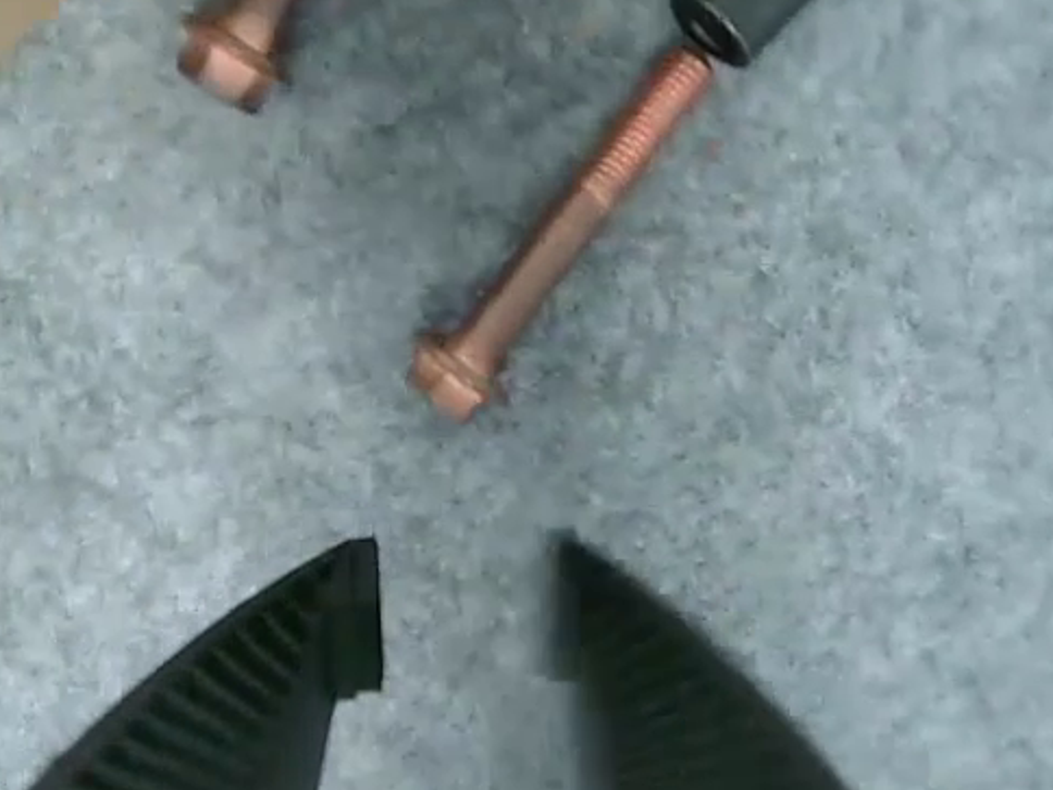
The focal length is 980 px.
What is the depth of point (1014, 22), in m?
0.173
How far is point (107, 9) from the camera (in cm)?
17.4
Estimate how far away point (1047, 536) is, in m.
0.196
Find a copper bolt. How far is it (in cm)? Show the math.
Position in the image: (457, 364)
Edge pixels: (431, 397), (712, 73)
Apparent span = sqrt((712 - 431)^2 + (397 - 73)^2) = 429 px
True span: about 7.4 cm
Depth = focal length * true span / apparent span = 980 * 7.4 / 429 = 16.9 cm
